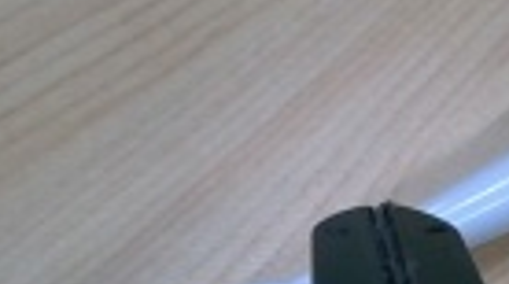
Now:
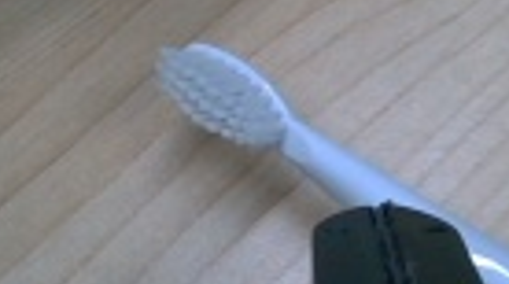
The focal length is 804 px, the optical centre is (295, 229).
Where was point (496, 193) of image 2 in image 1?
out of view
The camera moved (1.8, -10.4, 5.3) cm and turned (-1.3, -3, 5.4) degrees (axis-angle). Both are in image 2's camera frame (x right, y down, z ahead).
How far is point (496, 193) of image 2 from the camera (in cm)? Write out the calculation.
Same point in image 1: out of view, so can't triangulate
Depth ≈ 14.7 cm
